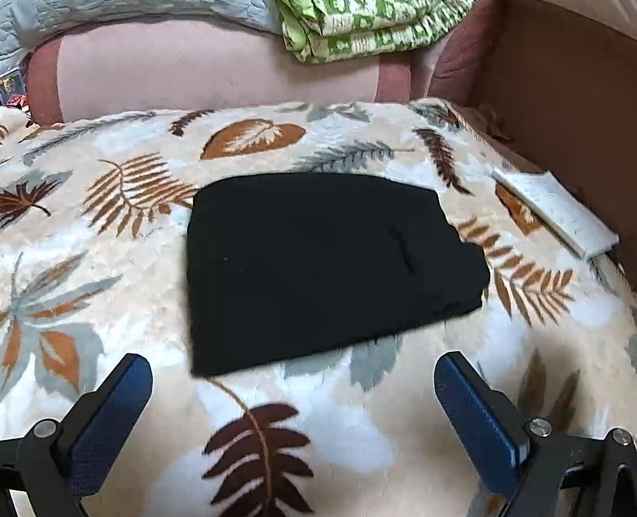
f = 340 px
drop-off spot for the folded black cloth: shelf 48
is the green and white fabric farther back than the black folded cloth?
yes, the green and white fabric is farther back.
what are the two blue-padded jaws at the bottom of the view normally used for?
gripping and picking things up
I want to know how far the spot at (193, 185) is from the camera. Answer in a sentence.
In this image, the depth of the spot at (193, 185) is roughly 31.8 centimeters.
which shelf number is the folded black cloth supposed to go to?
it's supposed to go to shelf 48.
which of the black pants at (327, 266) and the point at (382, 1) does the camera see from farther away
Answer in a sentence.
Of the black pants at (327, 266) and the point at (382, 1), the more distant from the viewpoint is the point at (382, 1).
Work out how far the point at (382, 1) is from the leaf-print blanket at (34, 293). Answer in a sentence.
In the real scene, the point at (382, 1) and the leaf-print blanket at (34, 293) are separated by 62.8 centimeters, point to point.
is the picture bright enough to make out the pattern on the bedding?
yes, it's well lit
